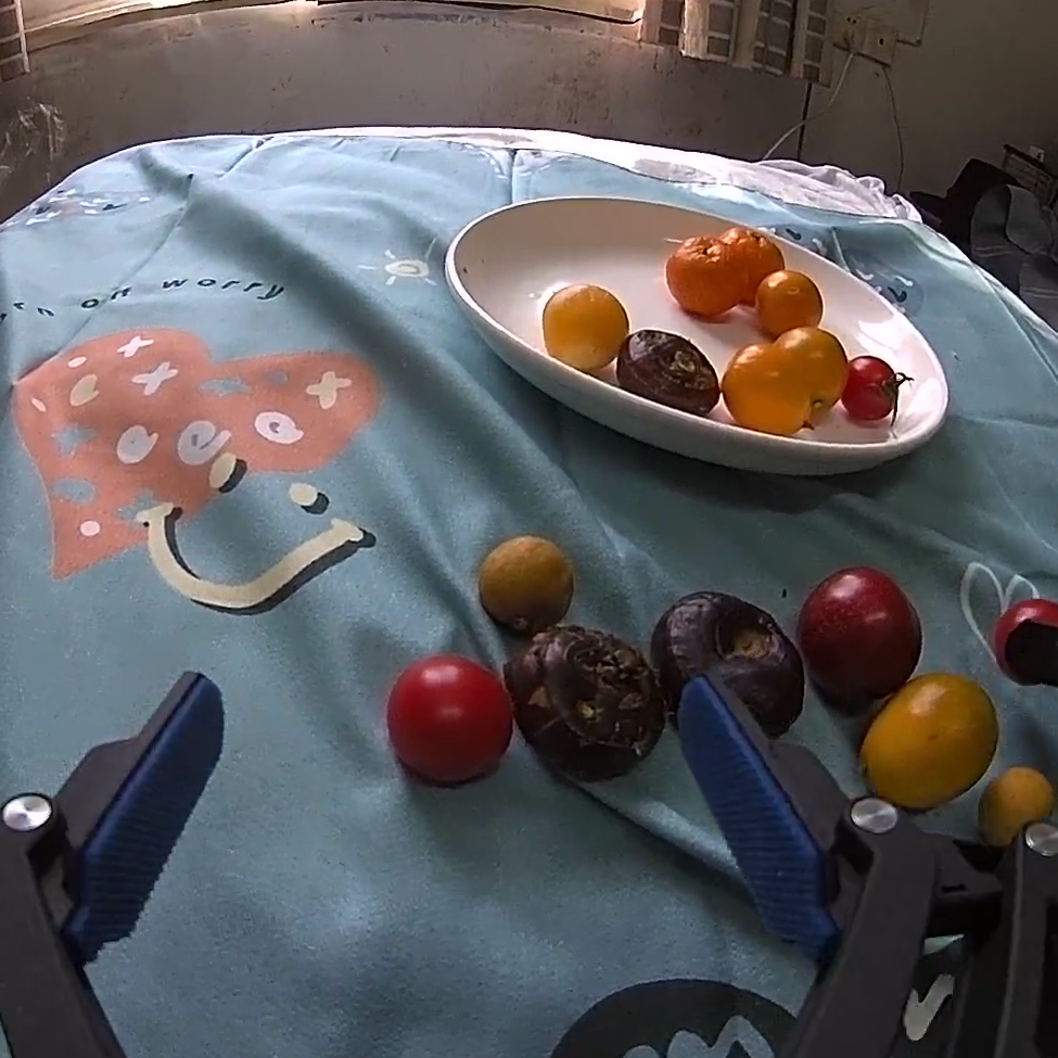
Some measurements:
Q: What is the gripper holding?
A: The gripper is open and isn't holding anything.
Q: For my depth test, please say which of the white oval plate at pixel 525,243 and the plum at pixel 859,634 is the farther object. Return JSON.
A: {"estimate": "white oval plate"}
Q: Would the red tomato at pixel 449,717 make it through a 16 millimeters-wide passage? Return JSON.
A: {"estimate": false}
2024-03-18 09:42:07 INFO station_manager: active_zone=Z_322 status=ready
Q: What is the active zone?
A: Z_322
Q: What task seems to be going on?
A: Small fruits and vegetables seem to be getting moved between the cloth and a white dish.
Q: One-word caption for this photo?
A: Sorting
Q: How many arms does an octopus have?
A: Eight arms
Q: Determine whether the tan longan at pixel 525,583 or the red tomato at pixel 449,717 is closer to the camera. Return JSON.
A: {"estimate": "red tomato"}
